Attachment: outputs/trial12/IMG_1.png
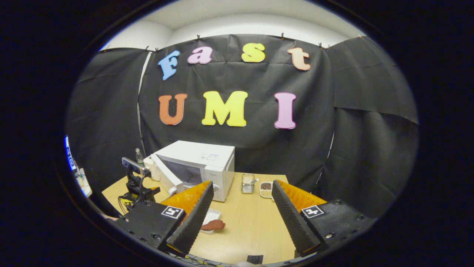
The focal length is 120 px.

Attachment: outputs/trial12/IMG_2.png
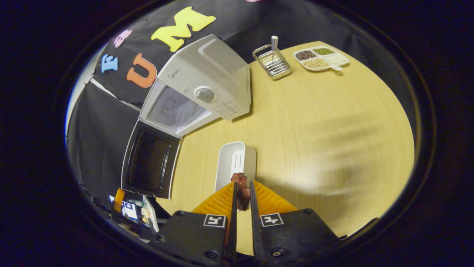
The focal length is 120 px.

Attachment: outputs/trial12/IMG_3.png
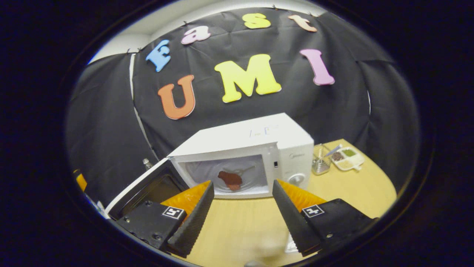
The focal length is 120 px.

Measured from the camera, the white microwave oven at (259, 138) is 298 mm away.
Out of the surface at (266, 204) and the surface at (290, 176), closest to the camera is the surface at (290, 176).
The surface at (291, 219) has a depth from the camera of 68 mm.
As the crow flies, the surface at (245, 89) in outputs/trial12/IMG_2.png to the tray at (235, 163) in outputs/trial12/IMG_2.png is 223 mm.
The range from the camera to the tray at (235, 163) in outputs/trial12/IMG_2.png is 268 mm.
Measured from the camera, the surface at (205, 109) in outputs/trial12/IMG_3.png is 727 mm away.
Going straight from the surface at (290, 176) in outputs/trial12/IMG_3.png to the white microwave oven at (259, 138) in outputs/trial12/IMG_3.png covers 138 mm.
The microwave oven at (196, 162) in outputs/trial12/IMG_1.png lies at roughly 500 mm from the camera.
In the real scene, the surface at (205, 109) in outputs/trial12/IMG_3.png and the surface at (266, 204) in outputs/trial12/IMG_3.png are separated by 686 mm, point to point.
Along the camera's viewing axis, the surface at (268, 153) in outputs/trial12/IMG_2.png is 245 mm out.
